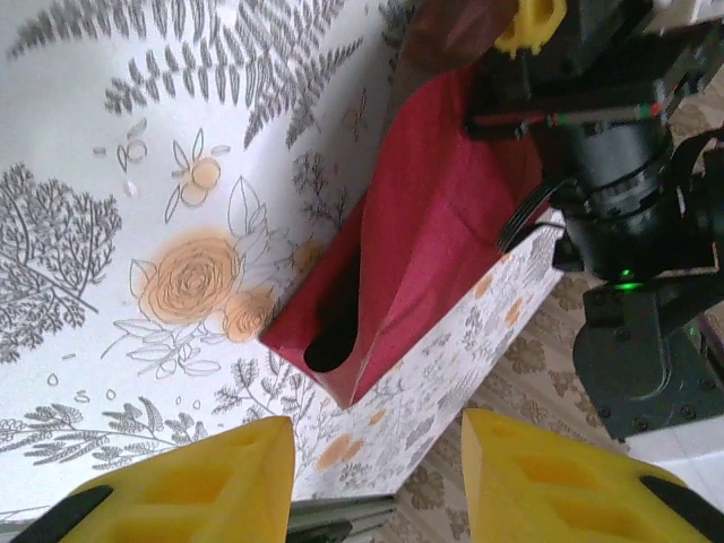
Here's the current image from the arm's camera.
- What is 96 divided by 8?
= 12
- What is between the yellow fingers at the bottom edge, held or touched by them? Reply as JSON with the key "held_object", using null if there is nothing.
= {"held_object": null}
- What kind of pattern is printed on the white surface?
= Flowers, ferns and leaves
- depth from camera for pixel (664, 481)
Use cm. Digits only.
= 6
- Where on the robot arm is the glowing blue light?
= The glowing light that stands out on the black arm is green, not blue.
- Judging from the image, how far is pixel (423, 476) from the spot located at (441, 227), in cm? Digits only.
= 62
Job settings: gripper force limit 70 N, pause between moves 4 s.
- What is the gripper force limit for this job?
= 70 N
